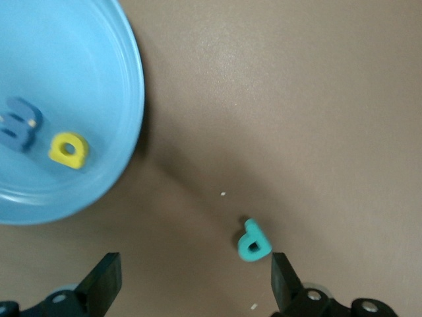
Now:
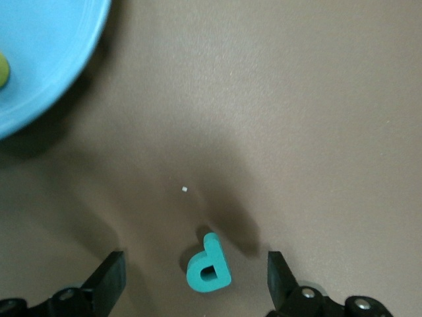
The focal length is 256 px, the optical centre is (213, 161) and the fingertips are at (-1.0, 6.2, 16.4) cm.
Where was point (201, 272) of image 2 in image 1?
[248, 248]
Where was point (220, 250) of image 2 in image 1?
[259, 230]
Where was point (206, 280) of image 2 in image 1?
[253, 252]
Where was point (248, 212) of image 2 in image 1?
[278, 198]
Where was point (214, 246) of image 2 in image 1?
[253, 228]
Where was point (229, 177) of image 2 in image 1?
[255, 177]
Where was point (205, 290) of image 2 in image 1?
[254, 260]
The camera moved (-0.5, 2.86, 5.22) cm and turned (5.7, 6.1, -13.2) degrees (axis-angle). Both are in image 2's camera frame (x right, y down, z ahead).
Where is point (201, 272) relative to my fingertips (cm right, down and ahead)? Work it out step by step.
Match in image 1: (248, 248)
Lens distortion: small
With the camera's turn undone = (248, 248) rotated by (-5.7, -6.1, 13.2) degrees = (197, 280)
Shift in y = 280 - 272 = 8 px, too small to triangulate
Depth ≈ 15.5 cm
Right of the camera = (x - centre x) · depth / focal length = (201 - 213) · 15.5 / 256 = -0.7 cm
Down from the camera = (y - centre y) · depth / focal length = (272 - 161) · 15.5 / 256 = 6.7 cm
Offset = (right, down, depth) - fingertips = (-0.7, 6.7, 15.5) - (-1.0, 6.2, 16.4) = (0.3, 0.5, -0.9) cm
Would the fingertips close on that exact spot? yes
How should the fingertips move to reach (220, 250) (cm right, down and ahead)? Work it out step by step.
Match in image 1: (259, 230)
Lens distortion: small
With the camera's turn undone = (259, 230) rotated by (-5.7, -6.1, 13.2) degrees = (212, 263)
Shift in y = 263 - 250 = 13 px
Pixels from centre = 263 - 161 = 102 px
Depth = (focal length · move down - pixels from centre · move ahead) / shift = (256 · 2.86 - 102 · 5.22) / 13 = (732.16 - 532.44) / 13 = 199.72 / 13 = 15.4 cm
Right of the camera = (x - centre x) · depth / focal length = (220 - 213) · 15.4 / 256 = 0.4 cm
Down from the camera = (y - centre y) · depth / focal length = (250 - 161) · 15.4 / 256 = 5.4 cm
Offset = (right, down, depth) - fingertips = (0.4, 5.4, 15.4) - (-1.0, 6.2, 16.4) = (1.4, -0.8, -1.0) cm
Would the fingertips close on that exact spot? yes
